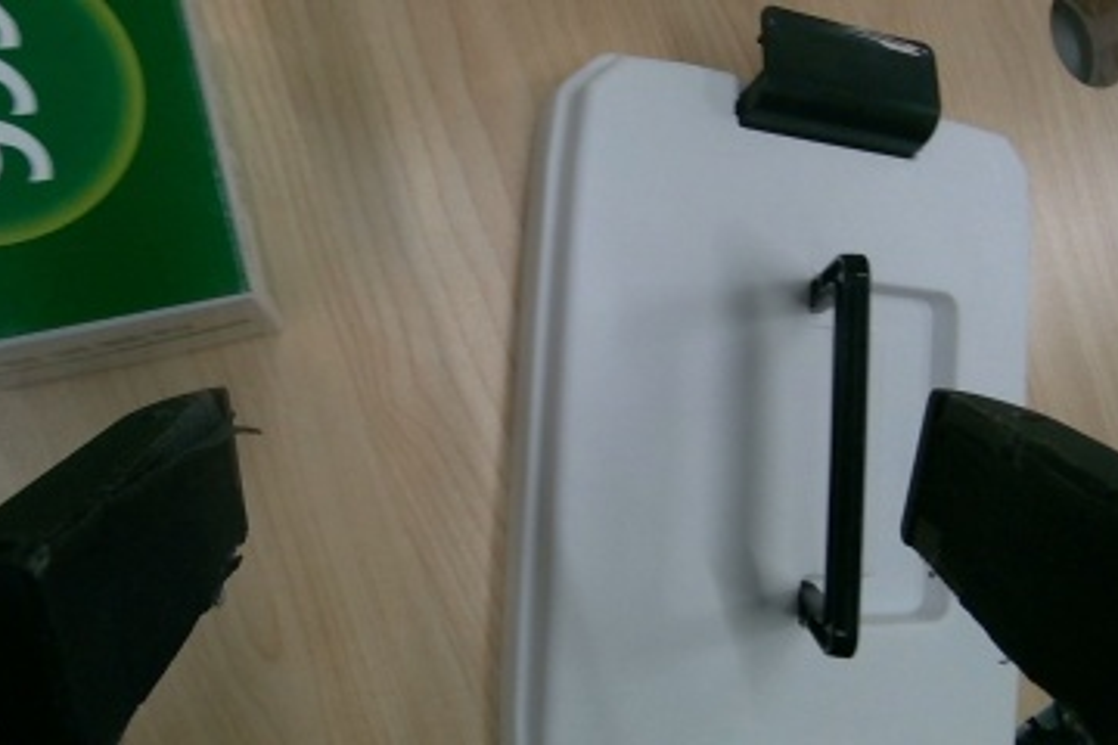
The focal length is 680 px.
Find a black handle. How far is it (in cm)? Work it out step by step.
Pixel: (840, 451)
Edge pixels: (826, 649), (845, 256)
Size in pixels = √((845 - 826)² + (649 - 256)²) = 393 px
Physical size ≈ 10.2 cm
Depth = focal length × physical size / size in pixels = 680 × 10.2 / 393 = 17.6 cm
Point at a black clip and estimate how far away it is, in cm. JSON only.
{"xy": [836, 79], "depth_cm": 20.5}
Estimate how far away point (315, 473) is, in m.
0.197
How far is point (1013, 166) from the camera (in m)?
0.237
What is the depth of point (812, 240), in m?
0.213
